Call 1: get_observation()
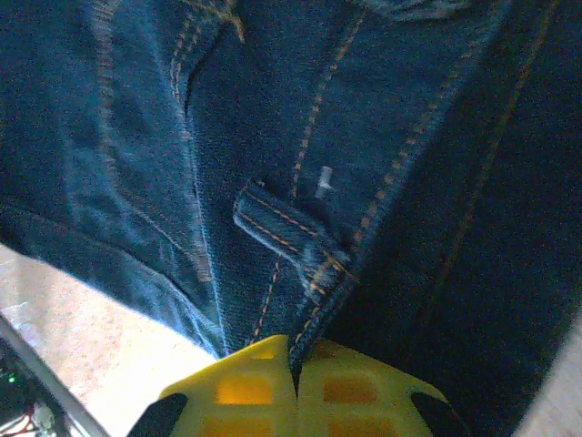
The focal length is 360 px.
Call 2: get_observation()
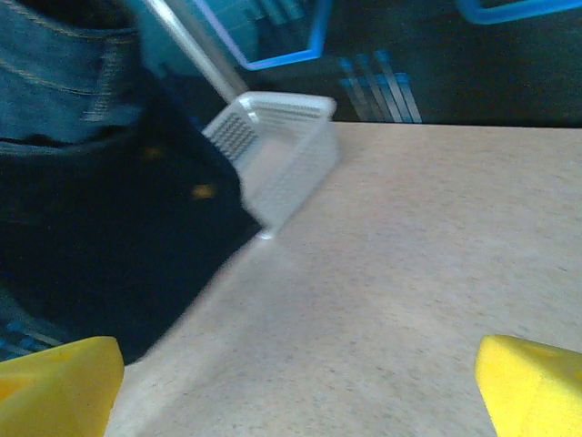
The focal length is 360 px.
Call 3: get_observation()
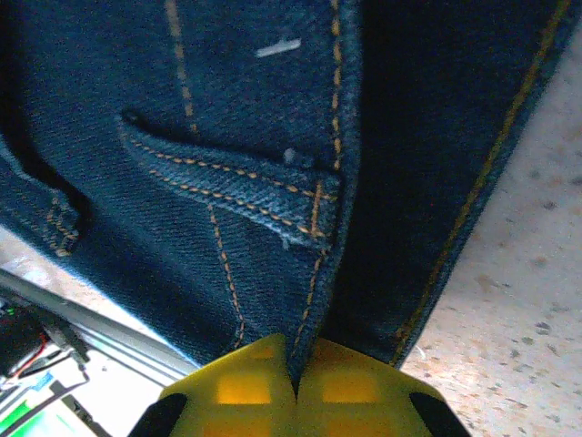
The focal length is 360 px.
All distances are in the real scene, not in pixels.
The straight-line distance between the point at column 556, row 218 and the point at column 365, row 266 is 0.043 metres.
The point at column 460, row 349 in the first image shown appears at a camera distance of 0.114 metres.
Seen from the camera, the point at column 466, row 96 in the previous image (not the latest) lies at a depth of 0.479 metres.
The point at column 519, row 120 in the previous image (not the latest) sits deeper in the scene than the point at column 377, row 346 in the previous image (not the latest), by 0.069 metres.
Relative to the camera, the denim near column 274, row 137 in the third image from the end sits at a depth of 0.134 metres.
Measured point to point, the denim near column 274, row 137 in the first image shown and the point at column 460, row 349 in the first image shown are 0.097 metres apart.
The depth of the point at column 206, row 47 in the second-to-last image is 0.750 metres.
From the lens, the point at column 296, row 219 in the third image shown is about 0.085 metres away.
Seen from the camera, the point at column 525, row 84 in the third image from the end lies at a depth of 0.095 metres.
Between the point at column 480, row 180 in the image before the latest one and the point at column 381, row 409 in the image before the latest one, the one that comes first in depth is the point at column 381, row 409 in the image before the latest one.
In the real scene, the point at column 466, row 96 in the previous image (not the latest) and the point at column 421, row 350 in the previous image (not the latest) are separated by 0.339 metres, point to point.
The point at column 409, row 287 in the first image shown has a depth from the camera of 0.114 metres.
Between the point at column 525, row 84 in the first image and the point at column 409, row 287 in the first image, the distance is 0.066 metres.
